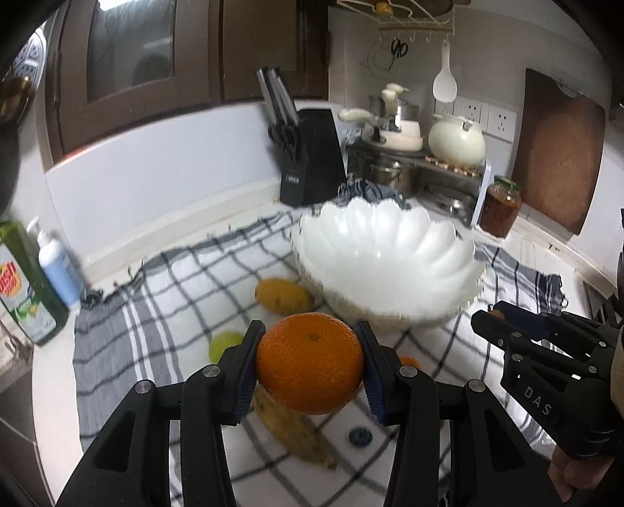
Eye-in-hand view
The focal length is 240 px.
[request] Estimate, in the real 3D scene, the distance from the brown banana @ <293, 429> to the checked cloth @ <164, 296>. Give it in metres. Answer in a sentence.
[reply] The distance of the brown banana @ <293, 429> from the checked cloth @ <164, 296> is about 0.278 metres.
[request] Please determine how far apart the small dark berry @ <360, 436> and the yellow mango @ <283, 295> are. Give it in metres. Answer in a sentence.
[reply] The segment joining the small dark berry @ <360, 436> and the yellow mango @ <283, 295> has a length of 0.183 metres.
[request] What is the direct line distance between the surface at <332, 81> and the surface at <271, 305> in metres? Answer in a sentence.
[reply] The surface at <332, 81> and the surface at <271, 305> sit about 0.703 metres from each other.
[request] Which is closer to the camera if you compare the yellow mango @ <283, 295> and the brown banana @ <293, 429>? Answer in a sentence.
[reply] The nearer to the camera, of the yellow mango @ <283, 295> and the brown banana @ <293, 429>, is the brown banana.
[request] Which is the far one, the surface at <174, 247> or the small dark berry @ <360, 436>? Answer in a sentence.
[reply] Given the surface at <174, 247> and the small dark berry @ <360, 436>, the farther one from the lens is the surface at <174, 247>.
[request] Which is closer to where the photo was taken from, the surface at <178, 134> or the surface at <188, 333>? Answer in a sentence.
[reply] When the surface at <178, 134> and the surface at <188, 333> are compared by distance to the camera, the closer is the surface at <188, 333>.
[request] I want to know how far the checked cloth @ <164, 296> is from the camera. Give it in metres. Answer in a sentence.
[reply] Seen from the camera, the checked cloth @ <164, 296> lies at a depth of 0.325 metres.
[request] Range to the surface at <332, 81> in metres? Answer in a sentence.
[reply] The distance between the lens and the surface at <332, 81> is 0.591 metres.
